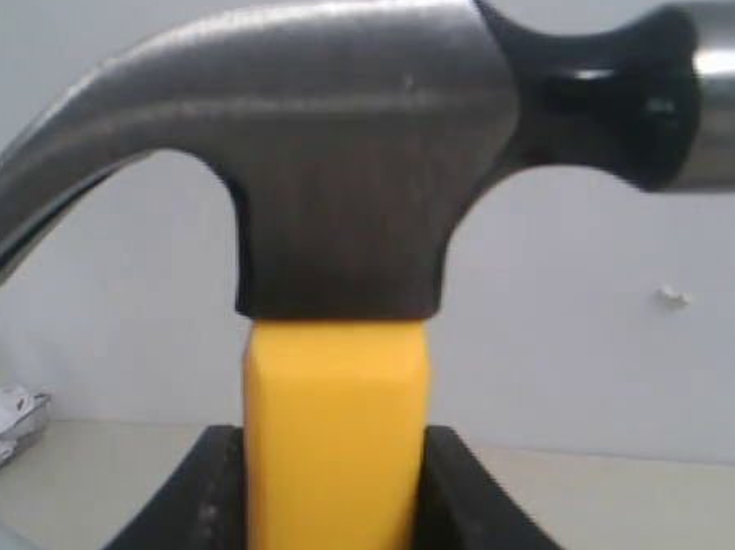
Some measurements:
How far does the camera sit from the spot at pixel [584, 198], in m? 0.503 m
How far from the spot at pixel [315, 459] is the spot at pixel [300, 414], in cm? 0.6 cm
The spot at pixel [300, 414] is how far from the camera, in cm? 9.6 cm
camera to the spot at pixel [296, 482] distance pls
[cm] 9.9 cm
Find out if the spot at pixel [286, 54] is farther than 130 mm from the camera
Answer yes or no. No
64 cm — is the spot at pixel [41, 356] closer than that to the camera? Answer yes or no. No
